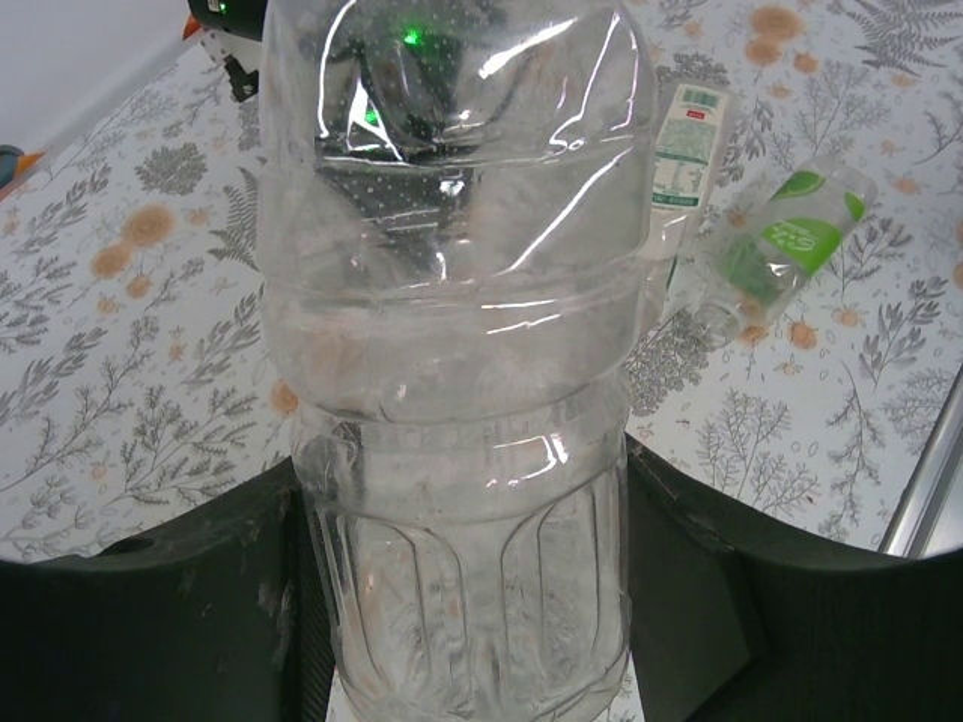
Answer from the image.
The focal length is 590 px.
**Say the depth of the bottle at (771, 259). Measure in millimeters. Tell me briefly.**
The estimated depth of the bottle at (771, 259) from the camera is 384 millimeters.

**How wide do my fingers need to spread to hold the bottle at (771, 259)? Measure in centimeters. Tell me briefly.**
To fit around the bottle at (771, 259), the fingers should spread 5.2 centimeters.

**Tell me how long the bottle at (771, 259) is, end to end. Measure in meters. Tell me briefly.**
Based on the photo, the length of the bottle at (771, 259) is estimated at 0.155 meters.

